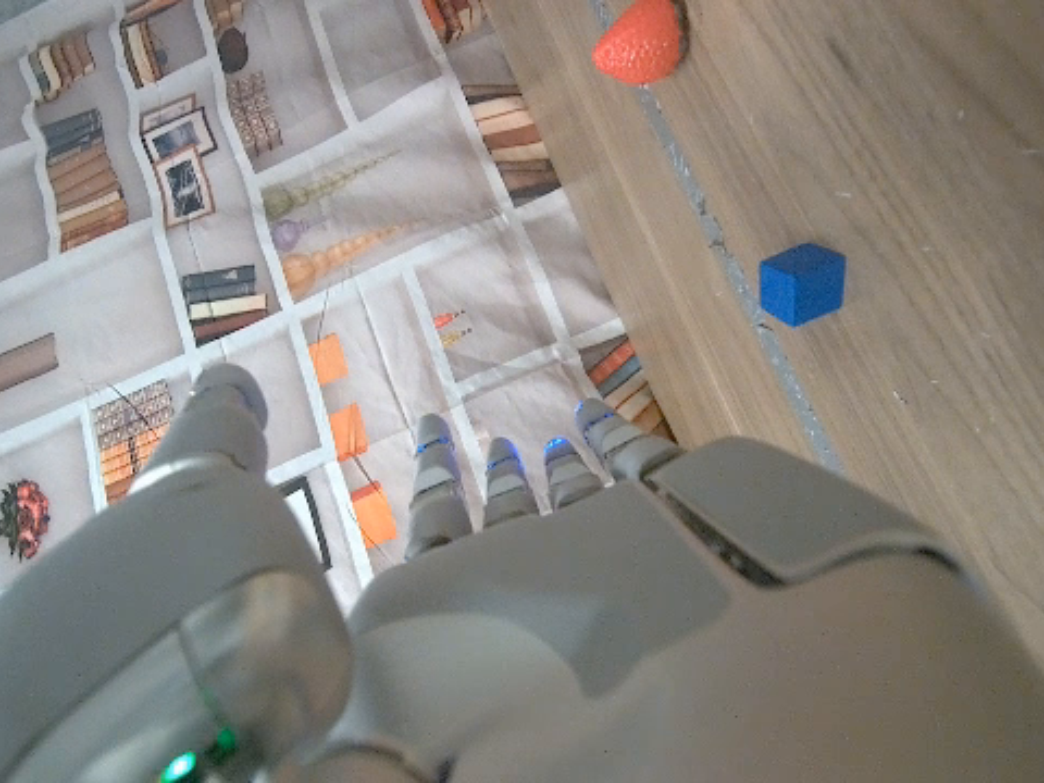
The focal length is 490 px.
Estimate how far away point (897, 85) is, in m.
0.173
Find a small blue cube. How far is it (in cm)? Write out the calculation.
Pixel: (803, 283)
Opposite edges: (801, 244), (801, 325)
Size in the image = 325 - 244 = 81 px
Physical size ≈ 3.7 cm
Depth = focal length · physical size / size in the image = 490 · 3.7 / 81 = 22.4 cm
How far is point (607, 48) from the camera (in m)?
0.276
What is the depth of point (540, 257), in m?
0.608
